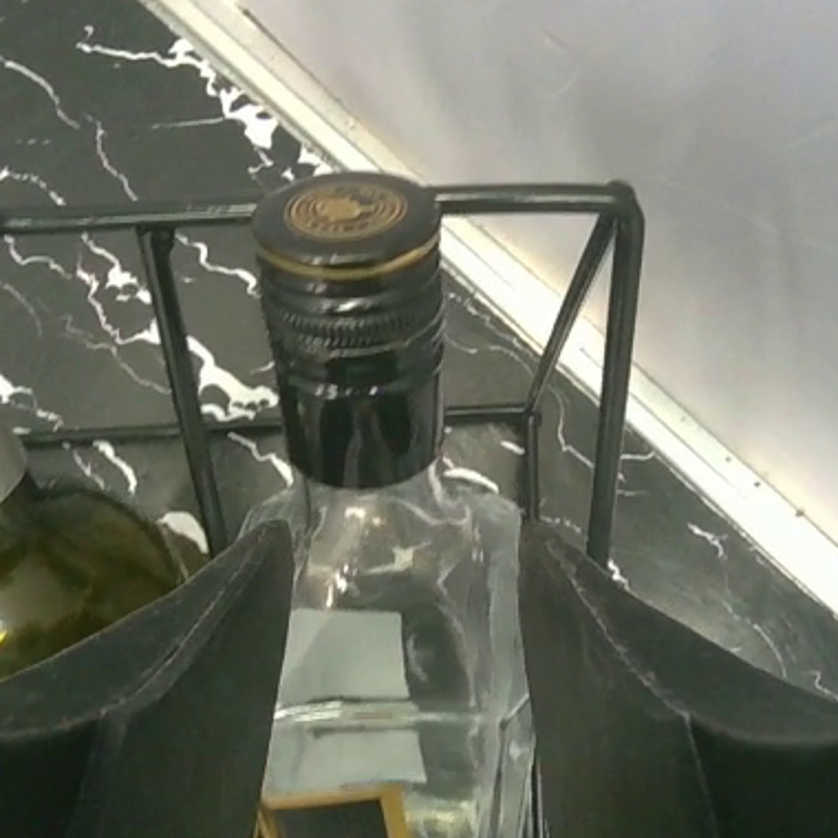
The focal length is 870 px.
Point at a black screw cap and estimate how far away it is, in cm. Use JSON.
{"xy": [349, 312], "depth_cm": 12.4}
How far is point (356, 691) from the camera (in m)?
0.17
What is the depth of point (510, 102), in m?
0.26
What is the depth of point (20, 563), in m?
0.17
